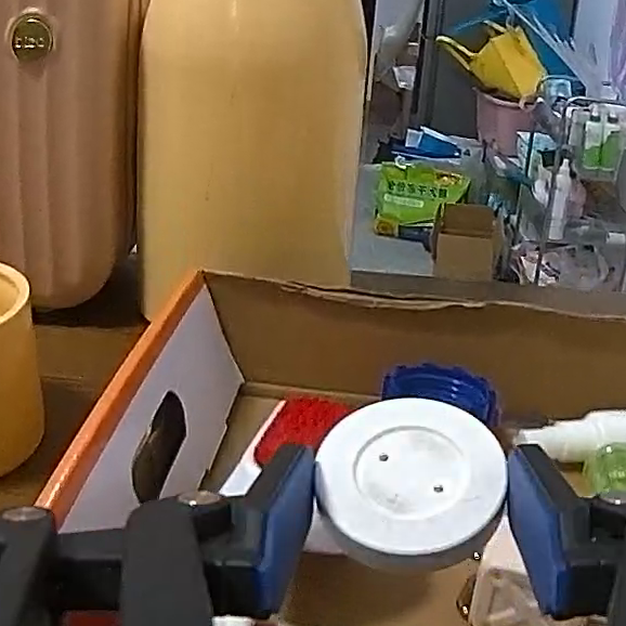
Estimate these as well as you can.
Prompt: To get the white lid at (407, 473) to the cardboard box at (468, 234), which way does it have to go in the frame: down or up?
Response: Up.

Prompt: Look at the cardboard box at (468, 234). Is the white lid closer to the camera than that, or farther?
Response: Closer.

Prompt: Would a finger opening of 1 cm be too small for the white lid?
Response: Yes.

